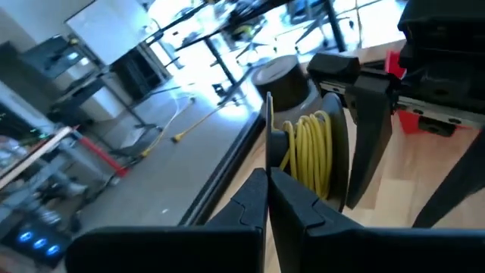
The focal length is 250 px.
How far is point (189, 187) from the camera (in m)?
2.06
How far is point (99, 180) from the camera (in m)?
3.12
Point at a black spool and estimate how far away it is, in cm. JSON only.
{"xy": [278, 79], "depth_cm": 46.1}
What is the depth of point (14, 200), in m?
2.50
